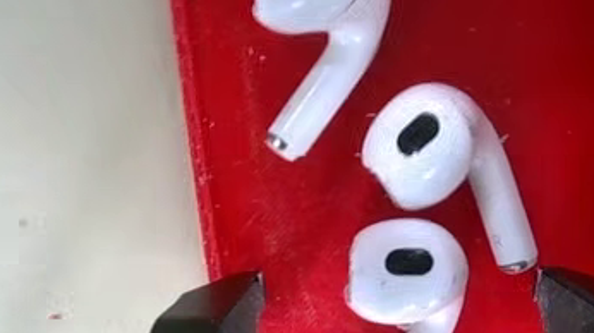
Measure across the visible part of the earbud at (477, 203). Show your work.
Real size ≈ 3.4 cm
Endpoints: (392, 101), (529, 266)
Size in pixels = √((529 - 392)² + (266 - 101)²) = 214 px
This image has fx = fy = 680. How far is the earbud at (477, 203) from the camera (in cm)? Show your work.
Depth = focal length × real size / size in pixels = 680 × 3.4 / 214 = 10.8 cm
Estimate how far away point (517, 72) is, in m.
0.11
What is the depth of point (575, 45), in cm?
10.6
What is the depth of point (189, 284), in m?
0.11
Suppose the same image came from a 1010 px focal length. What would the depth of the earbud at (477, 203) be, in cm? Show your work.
Depth = focal length × real size / size in pixels = 1010 × 3.4 / 214 = 16.0 cm
